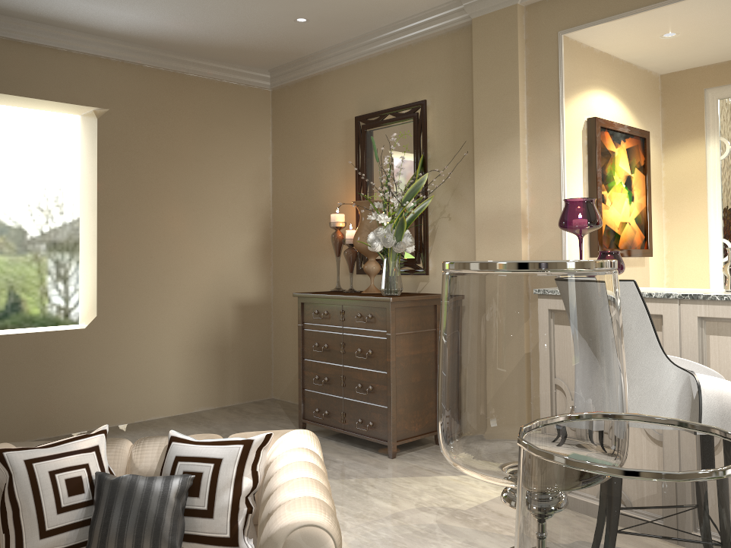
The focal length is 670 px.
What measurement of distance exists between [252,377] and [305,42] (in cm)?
234

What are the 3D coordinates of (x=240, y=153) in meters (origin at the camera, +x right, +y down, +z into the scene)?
(-0.89, -0.85, 4.75)

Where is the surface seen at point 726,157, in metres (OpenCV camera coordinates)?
(1.98, -0.64, 3.64)

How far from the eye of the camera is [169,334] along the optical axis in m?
4.42

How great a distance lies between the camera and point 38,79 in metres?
3.84

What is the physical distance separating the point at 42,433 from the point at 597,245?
126 inches

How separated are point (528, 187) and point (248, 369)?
2491mm

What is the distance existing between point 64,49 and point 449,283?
380 centimetres

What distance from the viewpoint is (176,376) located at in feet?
14.6

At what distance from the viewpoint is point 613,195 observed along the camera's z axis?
134 inches

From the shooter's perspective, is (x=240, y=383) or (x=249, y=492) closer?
(x=249, y=492)

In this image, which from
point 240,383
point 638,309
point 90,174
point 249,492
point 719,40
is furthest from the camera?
point 240,383

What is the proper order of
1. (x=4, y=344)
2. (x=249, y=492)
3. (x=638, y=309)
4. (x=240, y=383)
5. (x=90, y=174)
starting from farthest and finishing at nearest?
1. (x=240, y=383)
2. (x=90, y=174)
3. (x=4, y=344)
4. (x=638, y=309)
5. (x=249, y=492)

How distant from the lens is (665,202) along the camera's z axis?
389cm

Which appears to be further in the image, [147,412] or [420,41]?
[147,412]

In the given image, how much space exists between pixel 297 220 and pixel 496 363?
13.0ft

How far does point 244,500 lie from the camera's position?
1549 millimetres

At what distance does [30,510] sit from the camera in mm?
1437

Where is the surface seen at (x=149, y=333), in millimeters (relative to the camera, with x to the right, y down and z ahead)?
(-1375, 375, 4322)

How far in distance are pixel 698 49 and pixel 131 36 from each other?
3230 millimetres

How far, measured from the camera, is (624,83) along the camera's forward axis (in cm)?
358

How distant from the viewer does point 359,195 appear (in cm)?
418

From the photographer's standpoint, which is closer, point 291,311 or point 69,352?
point 69,352
